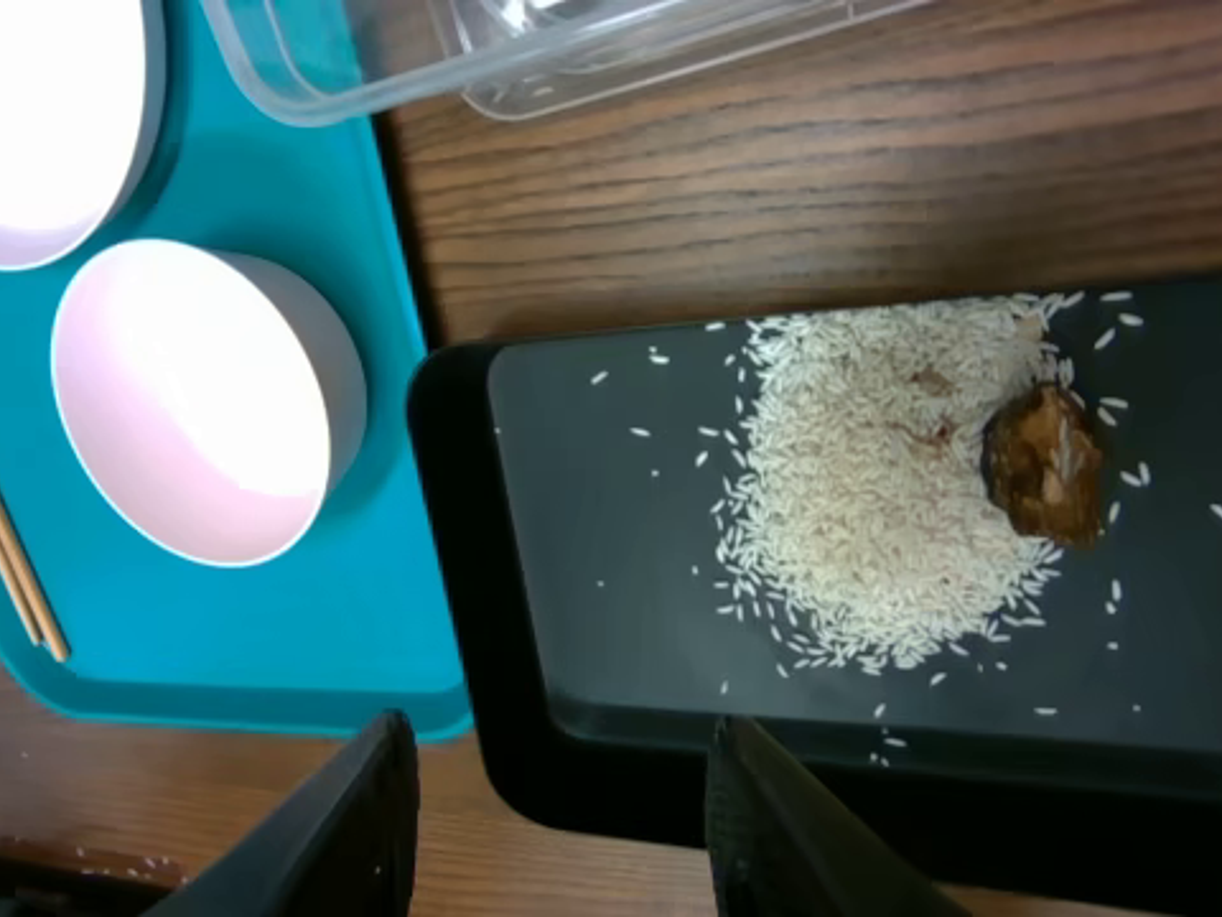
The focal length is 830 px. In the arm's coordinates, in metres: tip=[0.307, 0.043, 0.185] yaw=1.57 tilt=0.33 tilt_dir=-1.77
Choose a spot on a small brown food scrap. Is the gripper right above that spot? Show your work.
Small brown food scrap: at (1042, 457)
Going straight down, the gripper lands at: (754, 363)
Error right in the picture ≈ 0.082 m
Error up in the picture ≈ -0.014 m
Picture right, in the arm's axes = (cos(yaw), sin(yaw)) = (cos(1.57), sin(1.57)) = (0.001, 1.000)
Picture up, in the arm's axes = (-sin(yaw), cos(yaw)) = (-1.000, 0.001)
Move = error right · picture right + error up · picture up = 0.082 · (0.001, 1.000) + (-0.014) · (-1.000, 0.001) = (0.014, 0.082) m
Goal = tip + move = (0.307, 0.043) + (0.014, 0.082) = (0.321, 0.125) m
Distance to move = √(0.014² + 0.082²) = 0.083 m
Lined up (within 0.02 m)? 0.083 ≥ 0.02, so no
